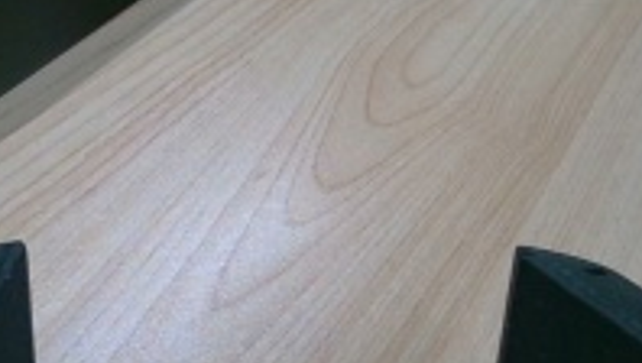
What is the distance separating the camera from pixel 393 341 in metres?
0.154

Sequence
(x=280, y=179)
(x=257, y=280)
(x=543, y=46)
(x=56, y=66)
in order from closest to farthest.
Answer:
(x=257, y=280) < (x=280, y=179) < (x=56, y=66) < (x=543, y=46)

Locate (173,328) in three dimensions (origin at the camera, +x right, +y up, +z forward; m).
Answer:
(-0.032, -0.032, 0.148)

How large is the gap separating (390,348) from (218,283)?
4.0 centimetres

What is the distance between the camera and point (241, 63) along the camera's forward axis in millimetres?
215

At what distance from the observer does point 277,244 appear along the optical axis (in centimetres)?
16.8

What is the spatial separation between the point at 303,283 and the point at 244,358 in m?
0.024

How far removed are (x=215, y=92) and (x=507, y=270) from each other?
93 mm

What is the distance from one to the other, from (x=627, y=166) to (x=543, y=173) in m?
0.023

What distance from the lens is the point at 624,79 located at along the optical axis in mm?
230

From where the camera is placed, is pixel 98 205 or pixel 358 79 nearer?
pixel 98 205

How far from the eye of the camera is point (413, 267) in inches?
6.66

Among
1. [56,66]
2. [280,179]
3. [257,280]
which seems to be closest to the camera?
[257,280]

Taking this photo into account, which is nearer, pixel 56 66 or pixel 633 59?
pixel 56 66

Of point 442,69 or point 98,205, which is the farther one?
point 442,69

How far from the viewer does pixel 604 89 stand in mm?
225

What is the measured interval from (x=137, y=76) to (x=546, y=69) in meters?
0.122

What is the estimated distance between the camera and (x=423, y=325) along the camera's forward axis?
15.8cm

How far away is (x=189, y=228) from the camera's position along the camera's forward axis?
16.8 centimetres

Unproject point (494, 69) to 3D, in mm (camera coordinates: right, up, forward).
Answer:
(50, 33, 227)

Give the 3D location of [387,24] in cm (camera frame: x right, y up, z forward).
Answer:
(2.0, 5.0, 23.7)

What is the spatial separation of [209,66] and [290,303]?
0.087 meters

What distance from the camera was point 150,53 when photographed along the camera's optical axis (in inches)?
8.41
